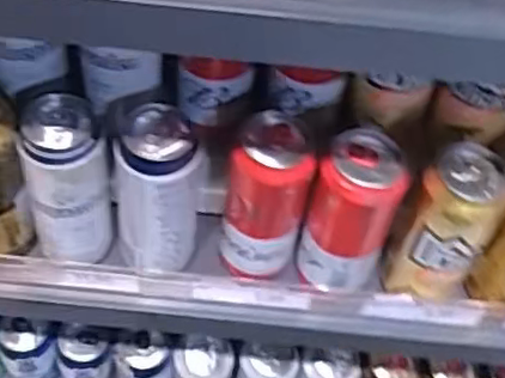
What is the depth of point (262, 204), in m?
0.582
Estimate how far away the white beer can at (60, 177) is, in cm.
61.7
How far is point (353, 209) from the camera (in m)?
0.573
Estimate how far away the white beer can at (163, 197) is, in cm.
60.6
